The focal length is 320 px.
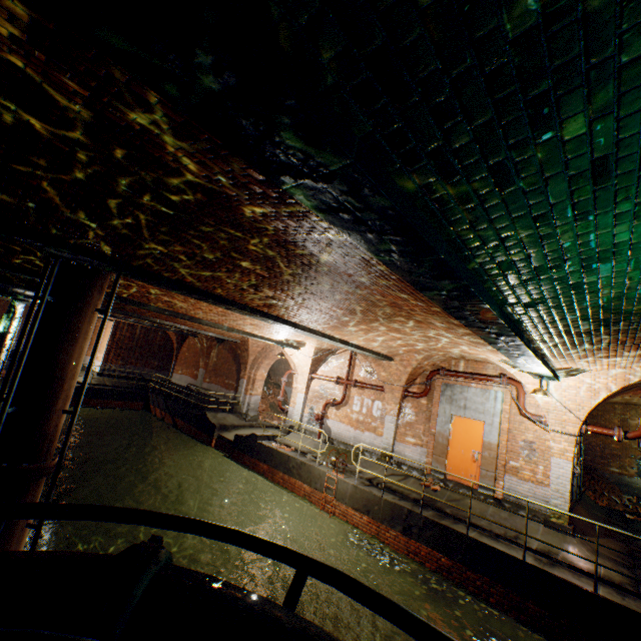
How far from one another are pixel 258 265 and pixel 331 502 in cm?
924

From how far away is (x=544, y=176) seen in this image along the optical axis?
1.93 metres

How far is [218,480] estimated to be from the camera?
15414 mm

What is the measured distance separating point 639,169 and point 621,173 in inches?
3.1

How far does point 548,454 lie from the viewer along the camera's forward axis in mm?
9320

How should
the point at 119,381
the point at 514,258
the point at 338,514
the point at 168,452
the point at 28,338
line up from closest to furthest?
the point at 514,258 → the point at 28,338 → the point at 338,514 → the point at 168,452 → the point at 119,381

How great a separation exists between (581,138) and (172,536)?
1827cm

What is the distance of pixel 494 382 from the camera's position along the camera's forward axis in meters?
10.6

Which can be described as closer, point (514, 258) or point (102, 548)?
point (514, 258)

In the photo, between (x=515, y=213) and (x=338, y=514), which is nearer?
(x=515, y=213)

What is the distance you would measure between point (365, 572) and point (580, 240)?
35.6 feet

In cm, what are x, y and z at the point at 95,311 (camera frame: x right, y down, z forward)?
(-483, -18, 689)

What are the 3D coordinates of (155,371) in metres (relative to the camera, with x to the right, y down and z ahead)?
(-12.72, 3.90, 24.73)

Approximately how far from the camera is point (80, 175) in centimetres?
340

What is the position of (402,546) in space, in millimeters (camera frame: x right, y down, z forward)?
(2328, 6441, 9141)

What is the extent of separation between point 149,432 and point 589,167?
79.5ft

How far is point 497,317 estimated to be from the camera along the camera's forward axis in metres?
3.92

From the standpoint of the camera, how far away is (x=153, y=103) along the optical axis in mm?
1869

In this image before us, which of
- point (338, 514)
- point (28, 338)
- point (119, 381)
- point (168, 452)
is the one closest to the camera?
point (28, 338)

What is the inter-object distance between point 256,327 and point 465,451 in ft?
28.0

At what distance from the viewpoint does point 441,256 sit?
2.56 m

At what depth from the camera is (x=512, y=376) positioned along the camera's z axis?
10.4 m

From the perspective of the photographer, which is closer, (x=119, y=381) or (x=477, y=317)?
(x=477, y=317)
